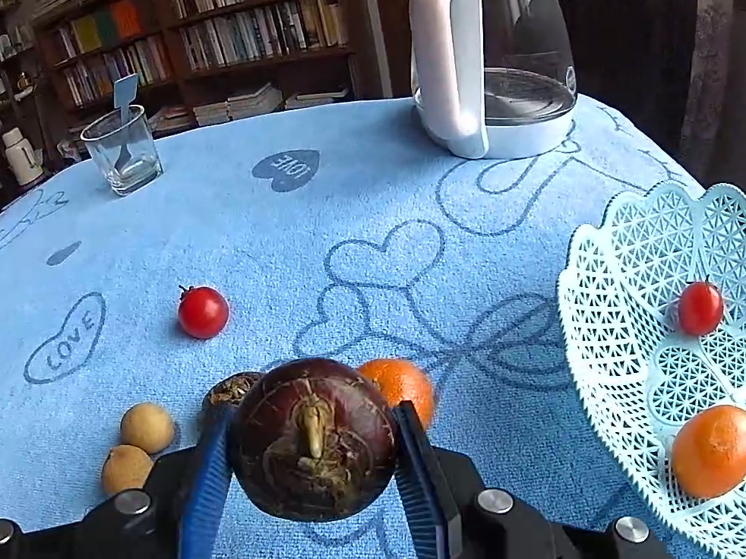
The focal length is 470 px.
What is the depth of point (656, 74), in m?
0.791
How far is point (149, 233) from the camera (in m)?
0.368
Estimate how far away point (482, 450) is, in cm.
17.8
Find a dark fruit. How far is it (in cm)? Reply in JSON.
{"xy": [312, 452], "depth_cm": 9.4}
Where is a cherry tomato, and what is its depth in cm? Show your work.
Pixel: (202, 308)
Endpoints: (203, 286), (203, 339)
Size in the image = 339 - 286 = 53 px
True size: about 3.0 cm
Depth = focal length * true size / size in the image = 470 * 3.0 / 53 = 26.6 cm
